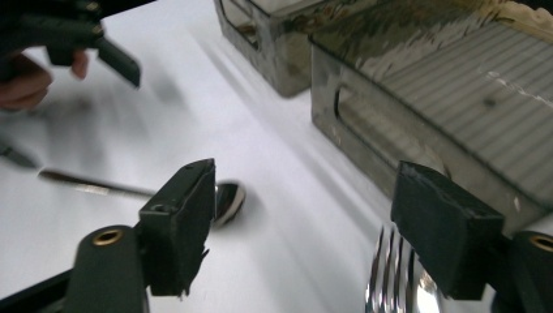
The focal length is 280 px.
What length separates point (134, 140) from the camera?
0.25 meters

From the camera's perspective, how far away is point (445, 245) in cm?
7.3

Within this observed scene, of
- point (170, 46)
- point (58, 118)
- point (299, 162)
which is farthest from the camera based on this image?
point (170, 46)

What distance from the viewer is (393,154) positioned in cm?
21.0

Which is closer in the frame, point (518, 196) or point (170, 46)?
point (518, 196)

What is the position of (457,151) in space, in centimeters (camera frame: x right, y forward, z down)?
(7.7, 12.0, -0.2)

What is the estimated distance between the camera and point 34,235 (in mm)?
203

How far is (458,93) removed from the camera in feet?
0.79

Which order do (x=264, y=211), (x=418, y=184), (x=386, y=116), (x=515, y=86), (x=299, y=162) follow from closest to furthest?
(x=418, y=184)
(x=386, y=116)
(x=264, y=211)
(x=299, y=162)
(x=515, y=86)

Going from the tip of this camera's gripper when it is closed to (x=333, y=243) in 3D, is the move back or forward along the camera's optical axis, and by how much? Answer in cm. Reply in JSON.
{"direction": "forward", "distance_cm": 6.4}

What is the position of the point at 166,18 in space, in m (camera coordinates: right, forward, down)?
(-0.149, 0.383, -0.187)

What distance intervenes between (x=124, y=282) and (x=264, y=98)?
8.94 inches

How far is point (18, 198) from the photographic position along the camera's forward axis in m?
0.23

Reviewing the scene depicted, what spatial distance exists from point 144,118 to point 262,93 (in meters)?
0.11

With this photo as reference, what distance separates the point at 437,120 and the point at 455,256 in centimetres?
18.4

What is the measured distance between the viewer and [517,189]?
0.10m

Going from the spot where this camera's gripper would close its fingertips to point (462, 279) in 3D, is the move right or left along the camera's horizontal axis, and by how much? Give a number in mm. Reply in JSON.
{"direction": "right", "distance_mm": 37}

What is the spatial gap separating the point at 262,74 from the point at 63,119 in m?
0.20

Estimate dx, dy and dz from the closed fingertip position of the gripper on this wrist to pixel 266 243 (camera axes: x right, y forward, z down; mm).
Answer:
(-15, 69, 49)

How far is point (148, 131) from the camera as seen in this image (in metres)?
0.26

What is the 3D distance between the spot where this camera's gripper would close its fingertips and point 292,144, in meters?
0.12

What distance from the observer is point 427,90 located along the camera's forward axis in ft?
0.81

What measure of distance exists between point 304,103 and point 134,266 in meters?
0.22

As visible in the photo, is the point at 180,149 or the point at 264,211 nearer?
the point at 264,211

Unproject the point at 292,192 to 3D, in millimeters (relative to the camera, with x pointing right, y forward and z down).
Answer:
(12, 201, 25)

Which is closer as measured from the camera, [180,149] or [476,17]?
[180,149]

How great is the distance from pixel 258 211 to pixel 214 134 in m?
0.09
